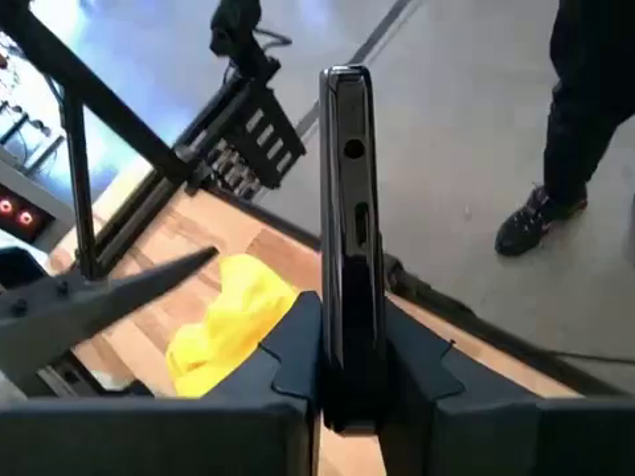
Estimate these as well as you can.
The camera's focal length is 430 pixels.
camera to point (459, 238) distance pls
139.7 centimetres or so.

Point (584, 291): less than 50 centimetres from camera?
no

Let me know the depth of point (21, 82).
I'd estimate 253.5 centimetres.

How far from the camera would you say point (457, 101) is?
I'd say 167.5 centimetres.

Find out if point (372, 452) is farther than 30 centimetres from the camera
yes

